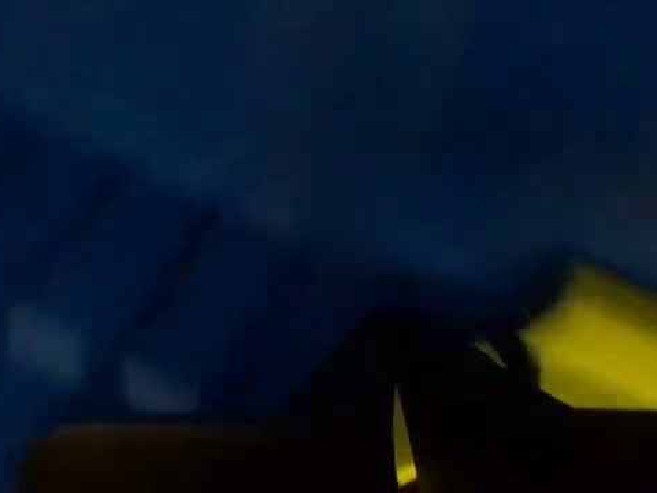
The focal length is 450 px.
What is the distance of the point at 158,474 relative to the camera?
37mm

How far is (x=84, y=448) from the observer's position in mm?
36

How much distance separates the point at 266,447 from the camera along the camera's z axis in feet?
0.115

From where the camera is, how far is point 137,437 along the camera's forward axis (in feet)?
0.117

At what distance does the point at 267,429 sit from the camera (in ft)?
0.115

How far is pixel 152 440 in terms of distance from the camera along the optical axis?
0.117 ft

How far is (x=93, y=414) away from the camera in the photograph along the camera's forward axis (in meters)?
0.112
